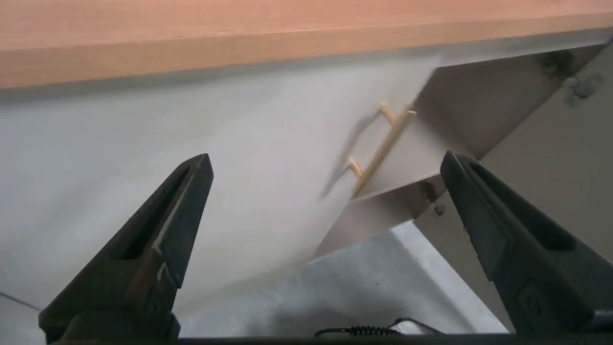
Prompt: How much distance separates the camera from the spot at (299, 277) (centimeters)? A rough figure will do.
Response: 84 cm

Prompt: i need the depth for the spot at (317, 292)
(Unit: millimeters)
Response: 833 mm

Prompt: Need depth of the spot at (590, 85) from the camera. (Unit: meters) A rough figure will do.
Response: 0.48 m

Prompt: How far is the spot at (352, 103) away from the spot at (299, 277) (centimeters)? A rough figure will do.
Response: 66 cm

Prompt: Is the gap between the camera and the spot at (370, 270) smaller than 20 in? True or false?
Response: False

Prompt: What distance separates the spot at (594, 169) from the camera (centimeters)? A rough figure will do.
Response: 51 cm

